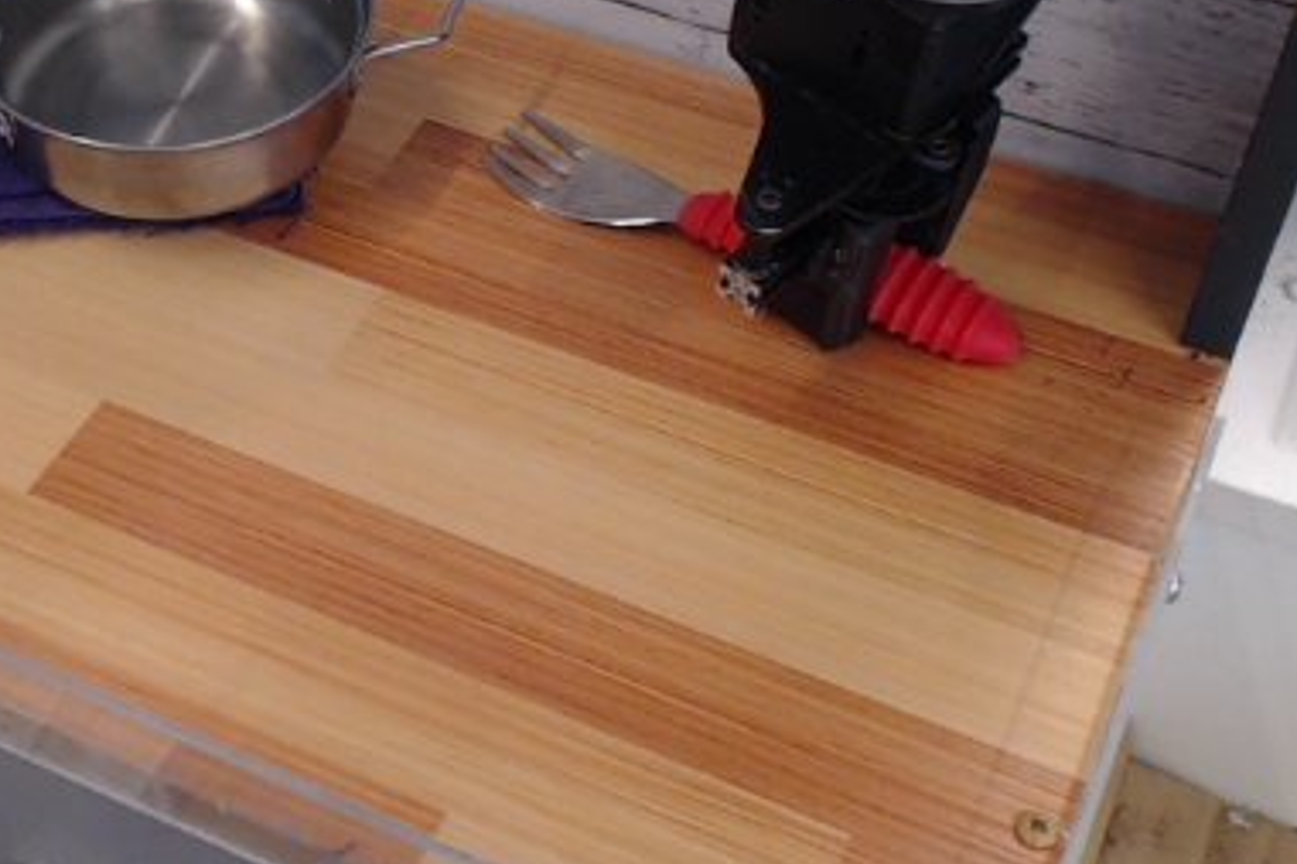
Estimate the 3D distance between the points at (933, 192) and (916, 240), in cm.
1.7
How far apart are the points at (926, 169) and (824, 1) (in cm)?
6.9
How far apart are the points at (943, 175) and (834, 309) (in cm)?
4.4
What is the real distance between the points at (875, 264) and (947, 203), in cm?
3.6
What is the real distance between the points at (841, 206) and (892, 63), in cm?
3.5
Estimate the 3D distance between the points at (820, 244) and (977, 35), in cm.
5.3
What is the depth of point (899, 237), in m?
0.489
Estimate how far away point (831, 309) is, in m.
0.449
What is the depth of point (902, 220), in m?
0.485
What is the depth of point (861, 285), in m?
0.447
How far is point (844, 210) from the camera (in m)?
0.434
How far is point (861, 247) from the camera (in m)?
0.431
